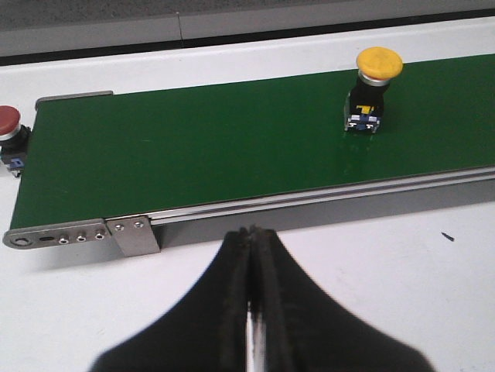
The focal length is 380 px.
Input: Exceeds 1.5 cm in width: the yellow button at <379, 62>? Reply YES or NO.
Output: YES.
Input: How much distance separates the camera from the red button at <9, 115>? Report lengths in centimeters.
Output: 37.5 cm.
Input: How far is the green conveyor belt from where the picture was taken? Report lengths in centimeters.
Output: 35.6 cm.
